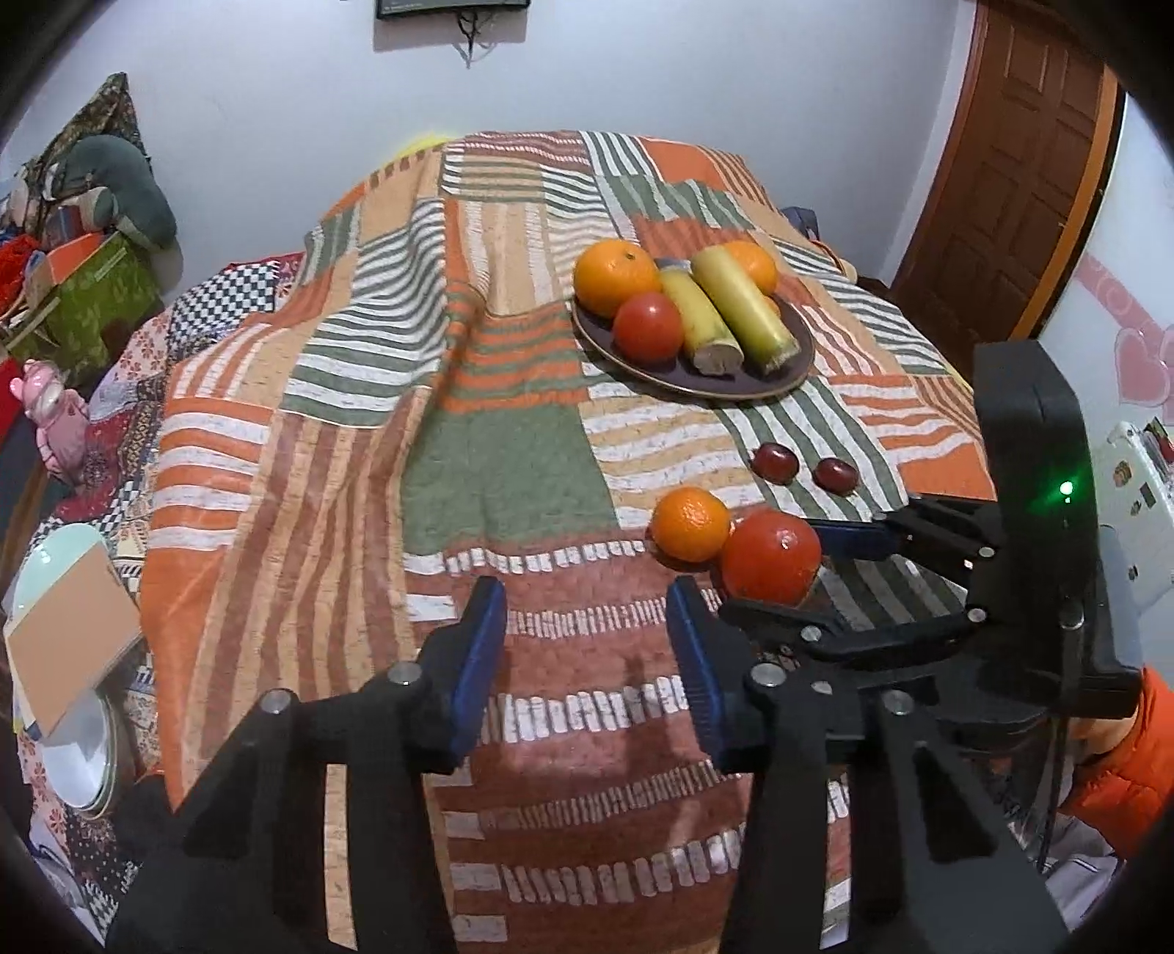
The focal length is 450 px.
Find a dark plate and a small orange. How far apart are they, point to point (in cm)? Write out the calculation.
Dark plate: pixel (679, 376), depth ≈ 30.0 cm
Small orange: pixel (690, 521), depth ≈ 19.3 cm
Offset in the image plane ≈ 8.9 cm
Depth offset = 30.0 - 19.3 = 10.7 cm
Total distance = √(offset in the image plane² + depth offset²) = √(8.9² + 10.7²) = 13.9 cm
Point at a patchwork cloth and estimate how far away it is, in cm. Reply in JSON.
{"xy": [417, 428], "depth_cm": 23.0}
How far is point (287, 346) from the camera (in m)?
0.256
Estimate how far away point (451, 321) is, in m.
0.278
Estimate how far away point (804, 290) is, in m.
0.408
